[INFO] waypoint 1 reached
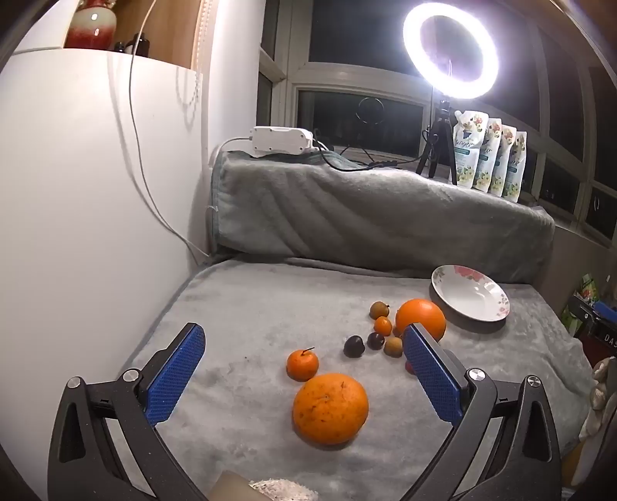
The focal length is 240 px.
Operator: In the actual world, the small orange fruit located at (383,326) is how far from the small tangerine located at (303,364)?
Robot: 13.4 cm
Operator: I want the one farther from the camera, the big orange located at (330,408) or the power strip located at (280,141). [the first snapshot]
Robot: The power strip
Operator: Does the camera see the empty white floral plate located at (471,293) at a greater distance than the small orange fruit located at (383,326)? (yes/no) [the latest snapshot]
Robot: Yes
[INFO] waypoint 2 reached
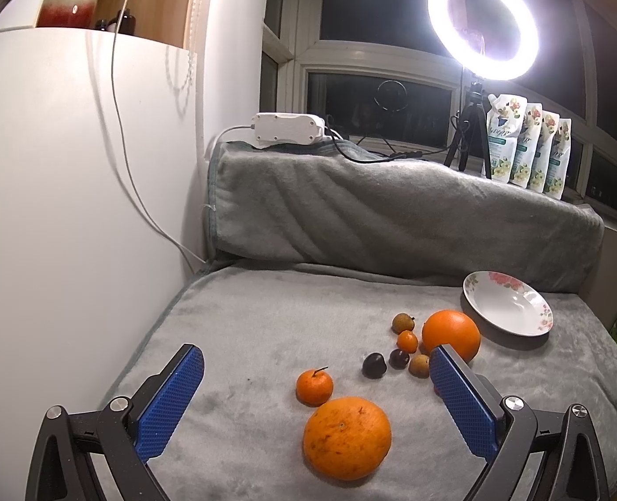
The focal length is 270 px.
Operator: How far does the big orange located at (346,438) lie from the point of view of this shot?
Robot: 16.0 cm
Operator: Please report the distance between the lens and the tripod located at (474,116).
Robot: 41.3 cm
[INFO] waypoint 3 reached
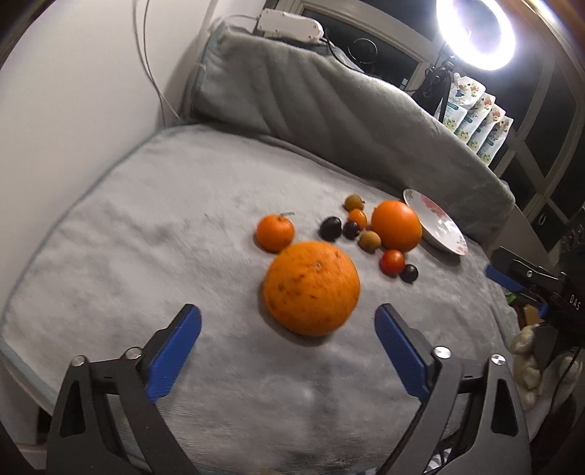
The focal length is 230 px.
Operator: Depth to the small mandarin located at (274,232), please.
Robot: 20.2 cm
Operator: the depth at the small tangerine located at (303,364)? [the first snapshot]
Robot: 24.4 cm
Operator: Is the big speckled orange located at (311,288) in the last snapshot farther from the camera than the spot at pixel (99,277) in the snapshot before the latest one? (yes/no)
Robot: No
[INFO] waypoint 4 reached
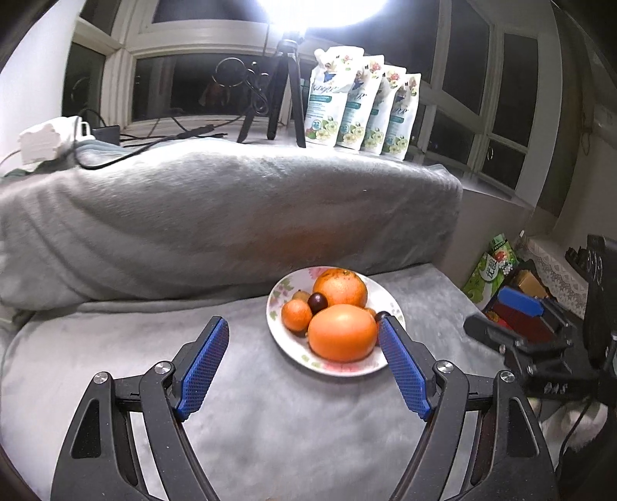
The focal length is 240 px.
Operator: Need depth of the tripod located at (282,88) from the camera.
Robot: 27.6 cm
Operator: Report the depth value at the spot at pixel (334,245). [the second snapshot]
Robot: 43.8 cm
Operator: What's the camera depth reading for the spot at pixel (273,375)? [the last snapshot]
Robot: 23.1 cm
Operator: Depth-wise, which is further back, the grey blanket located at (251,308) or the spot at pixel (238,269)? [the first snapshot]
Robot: The spot at pixel (238,269)
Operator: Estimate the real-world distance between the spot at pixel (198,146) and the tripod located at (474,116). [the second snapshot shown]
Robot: 51.7 cm
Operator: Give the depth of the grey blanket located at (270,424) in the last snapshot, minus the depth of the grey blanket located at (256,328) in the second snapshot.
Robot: -15.0 cm
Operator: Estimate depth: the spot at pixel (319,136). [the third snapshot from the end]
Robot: 40.6 cm
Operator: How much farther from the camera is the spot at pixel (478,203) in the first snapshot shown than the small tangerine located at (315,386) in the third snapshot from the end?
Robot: 13.3 cm
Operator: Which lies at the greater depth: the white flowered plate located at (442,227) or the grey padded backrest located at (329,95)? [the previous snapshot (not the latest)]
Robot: The white flowered plate
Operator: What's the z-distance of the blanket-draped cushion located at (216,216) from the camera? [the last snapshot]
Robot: 22.9 cm
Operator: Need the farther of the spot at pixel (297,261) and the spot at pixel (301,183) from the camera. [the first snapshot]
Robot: The spot at pixel (297,261)
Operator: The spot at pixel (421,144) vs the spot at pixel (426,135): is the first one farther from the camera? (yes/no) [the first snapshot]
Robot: Yes
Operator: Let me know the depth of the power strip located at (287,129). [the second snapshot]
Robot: 41.9 cm
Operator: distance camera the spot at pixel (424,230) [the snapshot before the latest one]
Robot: 32.4 cm
